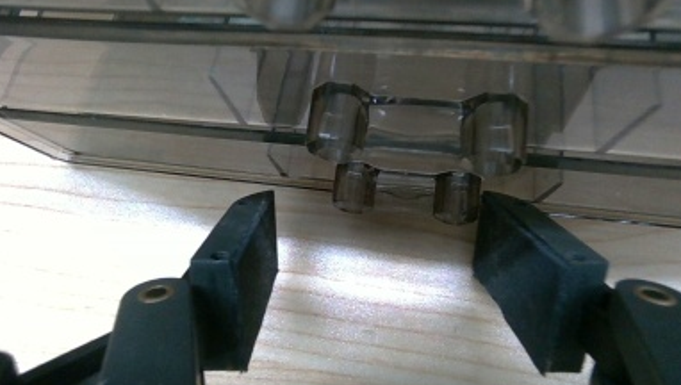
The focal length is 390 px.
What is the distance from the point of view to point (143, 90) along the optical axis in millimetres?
66

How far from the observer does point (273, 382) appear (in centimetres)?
10.6

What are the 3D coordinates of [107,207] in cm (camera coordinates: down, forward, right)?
(0.5, 12.8, -7.7)

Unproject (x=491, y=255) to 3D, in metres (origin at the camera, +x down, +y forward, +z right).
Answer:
(0.014, 0.084, 0.033)

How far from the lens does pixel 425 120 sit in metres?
0.064

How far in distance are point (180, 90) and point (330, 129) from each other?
26mm

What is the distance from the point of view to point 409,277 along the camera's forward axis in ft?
0.357

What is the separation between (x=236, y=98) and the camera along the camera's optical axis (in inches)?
2.54

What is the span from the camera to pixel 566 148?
0.209 feet

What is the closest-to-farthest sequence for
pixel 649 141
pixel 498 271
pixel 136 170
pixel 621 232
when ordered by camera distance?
pixel 649 141 < pixel 498 271 < pixel 621 232 < pixel 136 170

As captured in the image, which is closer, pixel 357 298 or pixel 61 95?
pixel 61 95

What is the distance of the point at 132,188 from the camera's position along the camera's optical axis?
12.8 cm

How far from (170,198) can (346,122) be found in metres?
0.085

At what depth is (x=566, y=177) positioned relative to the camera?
0.075 m

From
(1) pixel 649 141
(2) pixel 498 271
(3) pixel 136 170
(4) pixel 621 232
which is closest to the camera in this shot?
(1) pixel 649 141

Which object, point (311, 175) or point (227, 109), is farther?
point (311, 175)

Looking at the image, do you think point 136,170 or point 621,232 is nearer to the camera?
point 621,232

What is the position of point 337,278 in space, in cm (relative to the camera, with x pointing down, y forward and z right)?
(2.5, 11.1, -0.1)

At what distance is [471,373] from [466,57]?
8.3 cm

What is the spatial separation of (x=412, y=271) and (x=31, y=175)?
0.440 ft

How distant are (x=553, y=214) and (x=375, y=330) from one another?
0.055 metres

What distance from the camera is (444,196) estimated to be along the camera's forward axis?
81 millimetres

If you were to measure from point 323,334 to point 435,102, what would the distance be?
73mm
